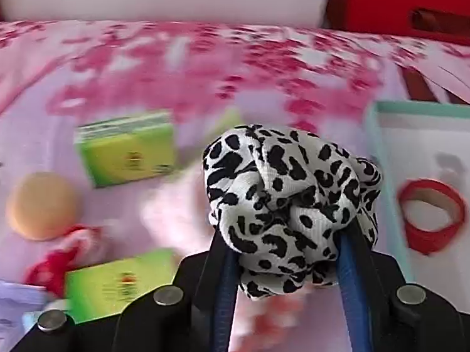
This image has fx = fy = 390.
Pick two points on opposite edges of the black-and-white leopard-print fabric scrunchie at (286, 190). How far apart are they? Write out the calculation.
True span ≈ 4.8 cm
Opposite edges: (287, 127), (304, 289)
Apparent span = √((304 - 287)² + (289 - 127)²) = 163 px
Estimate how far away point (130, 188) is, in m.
0.25
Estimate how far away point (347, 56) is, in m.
0.39
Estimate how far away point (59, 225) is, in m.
0.21
